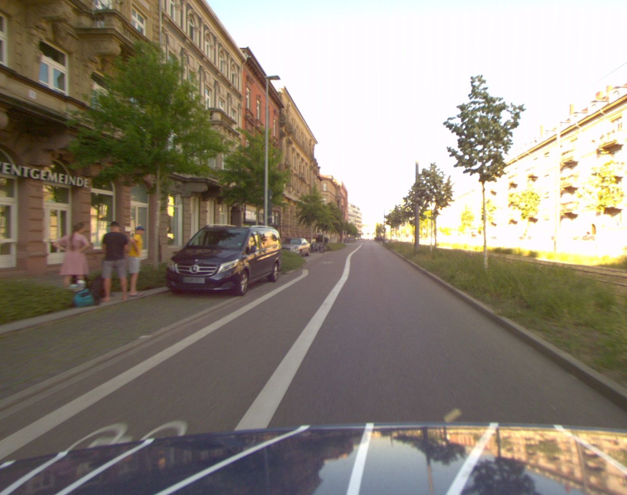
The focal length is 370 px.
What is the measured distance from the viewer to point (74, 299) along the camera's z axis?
28.4 ft

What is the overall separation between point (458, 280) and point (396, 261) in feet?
35.0

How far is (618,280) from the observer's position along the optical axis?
11.4 metres

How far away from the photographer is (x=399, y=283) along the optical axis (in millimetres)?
12189

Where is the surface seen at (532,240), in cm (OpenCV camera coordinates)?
(1912, -62, 2927)

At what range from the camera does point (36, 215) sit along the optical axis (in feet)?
44.6

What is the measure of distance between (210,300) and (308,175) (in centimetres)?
5294

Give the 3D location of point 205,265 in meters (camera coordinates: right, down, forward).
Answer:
(-2.52, 0.43, 9.51)

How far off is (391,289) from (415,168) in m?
16.6

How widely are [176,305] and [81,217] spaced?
841 cm

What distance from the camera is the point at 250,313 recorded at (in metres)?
8.56

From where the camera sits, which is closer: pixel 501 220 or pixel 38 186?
pixel 38 186

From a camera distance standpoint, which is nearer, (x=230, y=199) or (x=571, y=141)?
(x=230, y=199)

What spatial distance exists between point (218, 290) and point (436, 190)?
14503 mm

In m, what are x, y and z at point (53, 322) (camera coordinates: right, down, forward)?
(-4.61, 1.35, 7.56)

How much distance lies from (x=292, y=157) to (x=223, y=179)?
31.7m

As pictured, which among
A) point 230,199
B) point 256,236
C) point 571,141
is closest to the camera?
point 256,236

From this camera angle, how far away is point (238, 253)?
411 inches

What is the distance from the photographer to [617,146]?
32.3m

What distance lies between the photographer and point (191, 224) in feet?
80.1

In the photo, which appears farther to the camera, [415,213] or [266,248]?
[415,213]

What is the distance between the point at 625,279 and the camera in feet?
38.1

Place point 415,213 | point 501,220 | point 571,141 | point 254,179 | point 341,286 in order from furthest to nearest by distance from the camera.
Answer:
point 501,220 → point 571,141 → point 415,213 → point 254,179 → point 341,286
